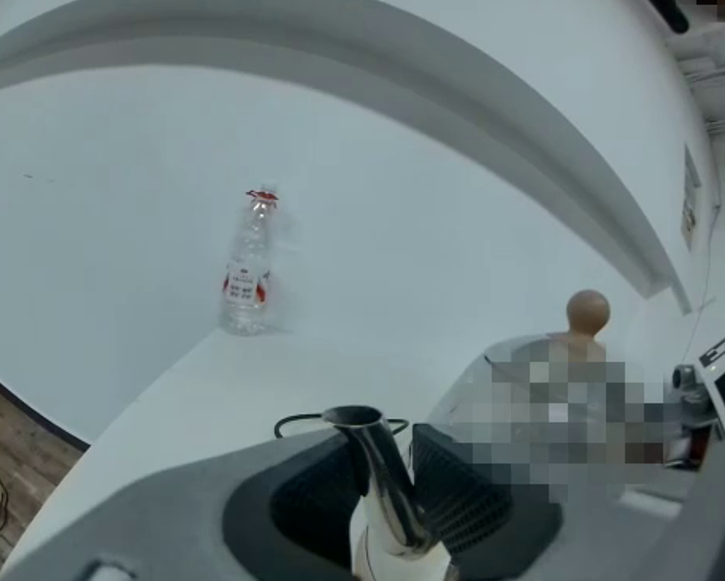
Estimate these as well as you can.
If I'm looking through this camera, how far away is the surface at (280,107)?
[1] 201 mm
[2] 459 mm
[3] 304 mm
2
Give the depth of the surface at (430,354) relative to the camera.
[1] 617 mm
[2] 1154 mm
1
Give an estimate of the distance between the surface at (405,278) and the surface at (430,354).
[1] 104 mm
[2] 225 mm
2
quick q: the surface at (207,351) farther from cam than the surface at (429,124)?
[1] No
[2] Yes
1
